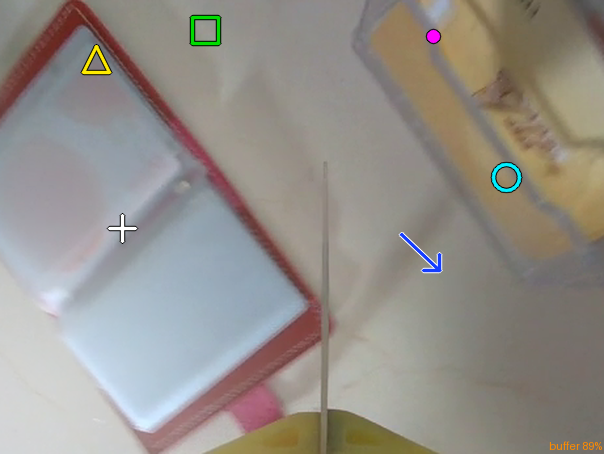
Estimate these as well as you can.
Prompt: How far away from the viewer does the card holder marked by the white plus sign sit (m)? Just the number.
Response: 0.200

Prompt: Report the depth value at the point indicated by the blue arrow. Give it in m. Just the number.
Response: 0.179

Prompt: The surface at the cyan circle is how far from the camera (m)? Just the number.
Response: 0.154

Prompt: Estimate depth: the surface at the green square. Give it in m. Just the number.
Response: 0.190

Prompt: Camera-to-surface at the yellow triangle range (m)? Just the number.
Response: 0.195

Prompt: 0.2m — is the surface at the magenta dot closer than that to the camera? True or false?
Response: true

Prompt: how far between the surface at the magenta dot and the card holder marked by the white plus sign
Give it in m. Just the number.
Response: 0.131

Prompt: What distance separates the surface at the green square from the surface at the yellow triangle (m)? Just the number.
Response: 0.043

